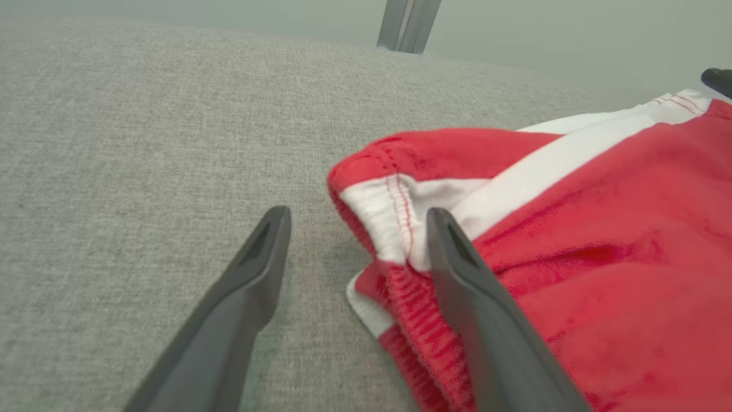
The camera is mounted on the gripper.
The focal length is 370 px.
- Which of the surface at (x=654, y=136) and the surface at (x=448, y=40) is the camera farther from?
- The surface at (x=448, y=40)
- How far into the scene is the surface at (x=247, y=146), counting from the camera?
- 0.15 meters
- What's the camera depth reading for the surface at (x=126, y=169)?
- 0.13 meters
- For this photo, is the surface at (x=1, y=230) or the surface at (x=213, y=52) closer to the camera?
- The surface at (x=1, y=230)
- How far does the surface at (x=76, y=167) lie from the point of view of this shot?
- 0.12 meters
